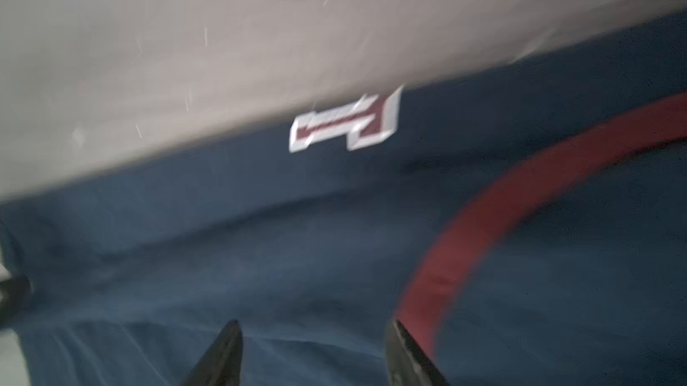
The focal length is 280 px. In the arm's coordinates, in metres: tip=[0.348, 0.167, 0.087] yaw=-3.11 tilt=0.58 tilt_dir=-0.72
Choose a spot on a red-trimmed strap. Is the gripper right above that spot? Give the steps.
Red-trimmed strap: pixel (639, 132)
Going straight down, the gripper lands at: (371, 256)
Error right in the picture ≈ 0.106 m
Error up in the picture ≈ 0.062 m
Picture right, in the arm's axes = (cos(yaw), sin(yaw)) = (cos(-3.11), sin(-3.11)) = (-1.000, -0.032)
Picture up, in the arm's axes = (-sin(yaw), cos(yaw)) = (0.032, -1.000)
Move = error right × picture right + error up × picture up = 0.106 × (-1.000, -0.032) + 0.062 × (0.032, -1.000) = (-0.104, -0.065) m
Target = tip + move = (0.348, 0.167) + (-0.104, -0.065) = (0.244, 0.102) m
Length of the move = √((-0.104)² + (-0.065)²) = 0.123 m
Lined up (within 0.02 m)? 0.123 ≥ 0.02, so no
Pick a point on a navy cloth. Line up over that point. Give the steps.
Navy cloth: pixel (236, 228)
Going straight down, the gripper lands at: (371, 256)
Error right in the picture ≈ -0.092 m
Error up in the picture ≈ 0.006 m
Picture right, in the arm's axes = (cos(yaw), sin(yaw)) = (cos(-3.11), sin(-3.11)) = (-1.000, -0.032)
Picture up, in the arm's axes = (-sin(yaw), cos(yaw)) = (0.032, -1.000)
Move = error right × picture right + error up × picture up = -0.092 × (-1.000, -0.032) + 0.006 × (0.032, -1.000) = (0.092, -0.003) m
Target = tip + move = (0.348, 0.167) + (0.092, -0.003) = (0.440, 0.164) m
Length of the move = √(0.092² + (-0.003)²) = 0.092 m
Already lined up (within 0.02 m)? 0.092 ≥ 0.02, so no
